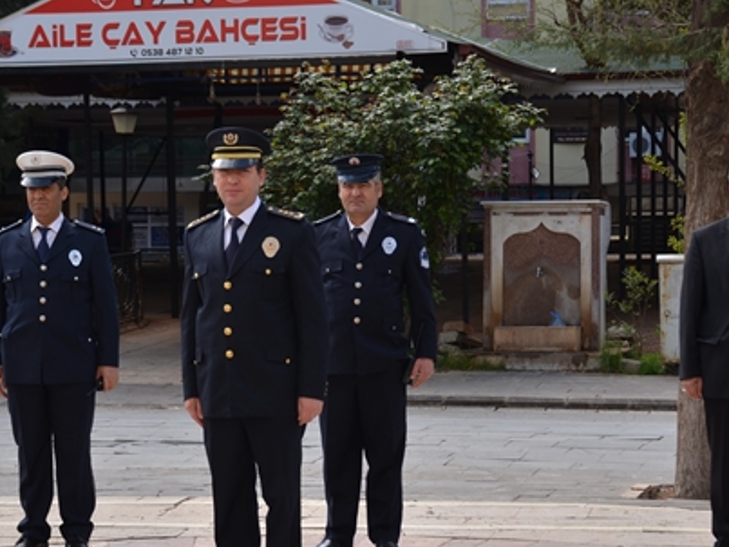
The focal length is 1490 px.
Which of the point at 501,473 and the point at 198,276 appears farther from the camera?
the point at 501,473

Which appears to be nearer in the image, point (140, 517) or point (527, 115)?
point (140, 517)

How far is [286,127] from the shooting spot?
1857cm

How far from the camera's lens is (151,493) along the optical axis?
1005 centimetres

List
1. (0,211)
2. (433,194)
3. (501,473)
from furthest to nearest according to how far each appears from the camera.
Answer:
(0,211) > (433,194) > (501,473)

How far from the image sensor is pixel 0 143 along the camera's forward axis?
26913 mm

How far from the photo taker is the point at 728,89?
9154 millimetres

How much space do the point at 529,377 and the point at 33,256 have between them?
10.4m

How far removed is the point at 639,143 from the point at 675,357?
756 cm

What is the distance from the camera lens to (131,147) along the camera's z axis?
143 feet

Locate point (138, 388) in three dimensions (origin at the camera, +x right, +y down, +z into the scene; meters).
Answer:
(-2.67, 1.36, 17.53)

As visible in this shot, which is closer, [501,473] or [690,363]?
[690,363]

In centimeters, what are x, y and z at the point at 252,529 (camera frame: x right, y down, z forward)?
(-47, 108, 628)

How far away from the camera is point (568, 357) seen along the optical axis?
18.0 metres

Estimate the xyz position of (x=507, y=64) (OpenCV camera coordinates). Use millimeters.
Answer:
(2030, -2968, 21268)

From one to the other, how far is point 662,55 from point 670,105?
759 inches

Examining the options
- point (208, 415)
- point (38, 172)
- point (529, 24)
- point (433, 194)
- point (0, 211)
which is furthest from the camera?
point (0, 211)

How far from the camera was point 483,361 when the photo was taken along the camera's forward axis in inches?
721

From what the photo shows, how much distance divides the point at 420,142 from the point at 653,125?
1218cm

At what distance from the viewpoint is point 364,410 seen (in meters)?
7.59

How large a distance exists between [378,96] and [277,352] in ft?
40.2

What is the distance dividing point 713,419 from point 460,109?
11020mm

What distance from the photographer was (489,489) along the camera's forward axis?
10.2 m
